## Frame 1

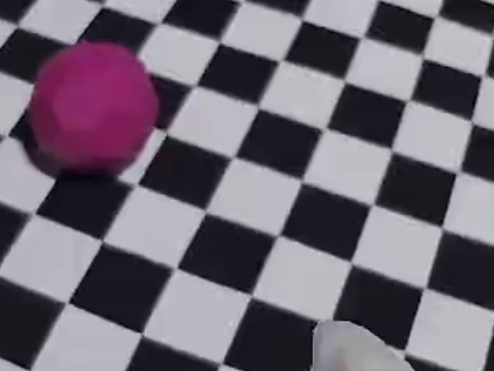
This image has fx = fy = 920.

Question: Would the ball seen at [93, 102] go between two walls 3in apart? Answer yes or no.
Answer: yes

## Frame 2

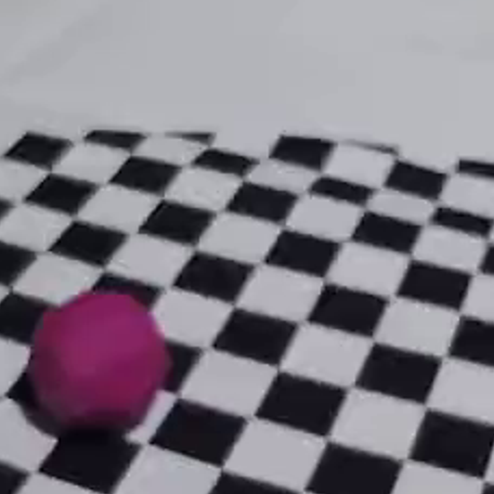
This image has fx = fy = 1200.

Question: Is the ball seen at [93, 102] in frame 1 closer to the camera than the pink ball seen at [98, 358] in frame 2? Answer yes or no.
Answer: yes

